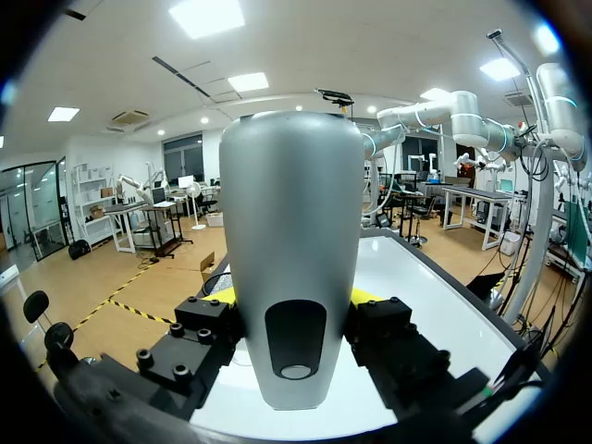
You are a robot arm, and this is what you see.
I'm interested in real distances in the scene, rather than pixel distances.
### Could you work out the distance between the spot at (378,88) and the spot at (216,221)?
4.25 m

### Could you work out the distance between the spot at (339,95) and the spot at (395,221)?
2.37 m

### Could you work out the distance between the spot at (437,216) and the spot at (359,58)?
3.56 m

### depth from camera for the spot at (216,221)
3.82 m

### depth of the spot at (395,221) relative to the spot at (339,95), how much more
1.60 m

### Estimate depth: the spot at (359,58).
1.98 m

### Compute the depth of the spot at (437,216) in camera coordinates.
3.56 m

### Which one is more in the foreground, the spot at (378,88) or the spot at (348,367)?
the spot at (348,367)

